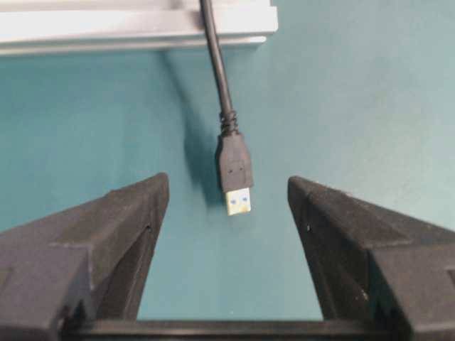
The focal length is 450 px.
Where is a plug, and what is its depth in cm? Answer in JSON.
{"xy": [232, 154], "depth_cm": 21.2}
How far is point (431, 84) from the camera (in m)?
0.263
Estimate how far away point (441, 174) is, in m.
0.264
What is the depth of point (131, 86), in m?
0.228
